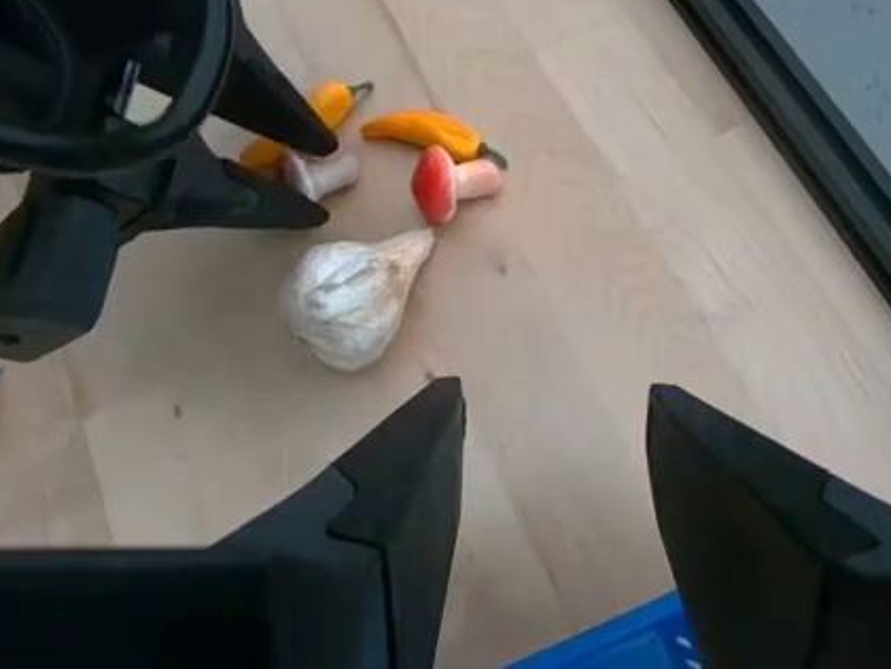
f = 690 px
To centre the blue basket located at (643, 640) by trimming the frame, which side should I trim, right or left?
left
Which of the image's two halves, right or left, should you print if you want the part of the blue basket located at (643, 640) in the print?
right
